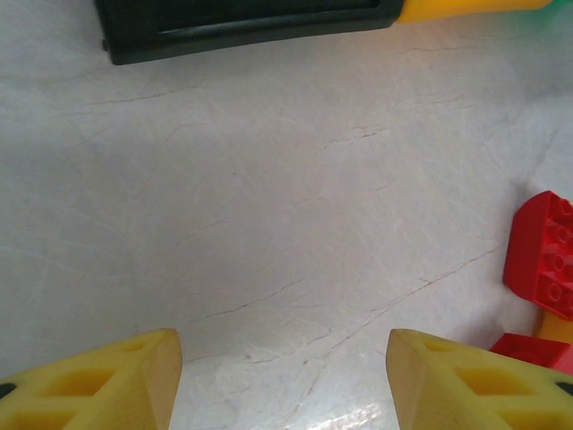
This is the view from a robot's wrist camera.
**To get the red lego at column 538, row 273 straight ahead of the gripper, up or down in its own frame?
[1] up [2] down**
2

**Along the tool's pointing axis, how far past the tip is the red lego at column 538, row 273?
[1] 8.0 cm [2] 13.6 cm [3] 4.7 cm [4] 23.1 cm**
1

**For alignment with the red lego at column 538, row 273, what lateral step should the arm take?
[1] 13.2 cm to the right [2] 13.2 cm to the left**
1

